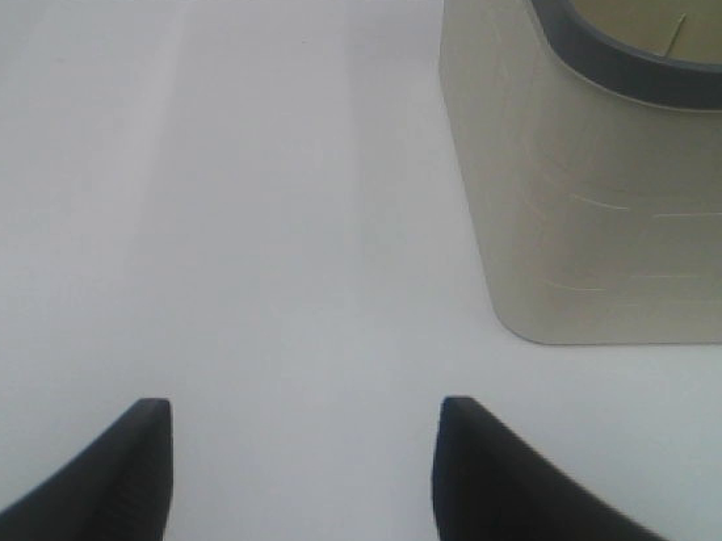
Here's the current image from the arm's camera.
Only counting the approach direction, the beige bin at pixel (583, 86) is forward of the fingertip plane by 0.181 m.
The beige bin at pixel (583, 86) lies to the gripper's right.
